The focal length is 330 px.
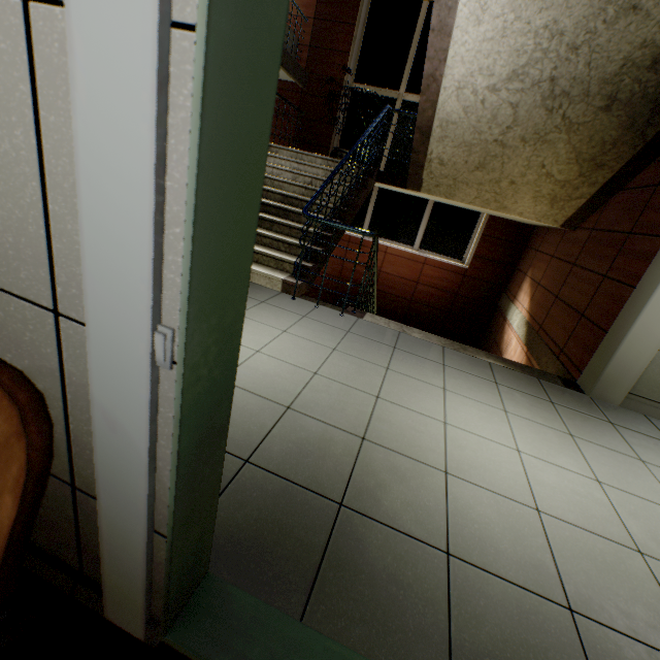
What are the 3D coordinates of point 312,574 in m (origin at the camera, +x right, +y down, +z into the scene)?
(-0.06, 0.92, 1.23)

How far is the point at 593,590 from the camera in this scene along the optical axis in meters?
1.44

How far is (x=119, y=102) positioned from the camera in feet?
1.48

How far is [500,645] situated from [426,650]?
0.96 ft

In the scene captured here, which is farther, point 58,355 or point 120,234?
point 58,355

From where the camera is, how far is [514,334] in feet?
20.3

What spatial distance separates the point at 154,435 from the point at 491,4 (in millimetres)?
4204

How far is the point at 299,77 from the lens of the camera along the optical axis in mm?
7359

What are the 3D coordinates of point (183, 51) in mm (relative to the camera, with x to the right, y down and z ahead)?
(-189, -359, 425)

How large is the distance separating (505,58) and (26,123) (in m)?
4.23

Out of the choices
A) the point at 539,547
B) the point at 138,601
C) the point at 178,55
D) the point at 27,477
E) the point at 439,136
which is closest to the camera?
the point at 178,55

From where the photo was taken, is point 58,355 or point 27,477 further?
point 58,355

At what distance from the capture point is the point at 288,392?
2.23 metres

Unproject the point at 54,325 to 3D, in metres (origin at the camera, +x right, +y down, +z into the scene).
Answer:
(-0.56, -0.01, 0.67)

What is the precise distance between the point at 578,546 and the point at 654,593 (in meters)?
0.30

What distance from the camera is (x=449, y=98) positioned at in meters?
3.87

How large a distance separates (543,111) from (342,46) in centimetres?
574

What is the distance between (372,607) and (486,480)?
1055mm

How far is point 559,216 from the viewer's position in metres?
4.98

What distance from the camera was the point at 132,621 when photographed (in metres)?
0.94

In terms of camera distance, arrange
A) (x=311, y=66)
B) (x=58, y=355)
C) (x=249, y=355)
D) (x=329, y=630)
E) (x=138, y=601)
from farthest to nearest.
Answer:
(x=311, y=66)
(x=249, y=355)
(x=329, y=630)
(x=138, y=601)
(x=58, y=355)

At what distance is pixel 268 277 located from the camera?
407 centimetres

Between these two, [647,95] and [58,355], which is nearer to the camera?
[58,355]
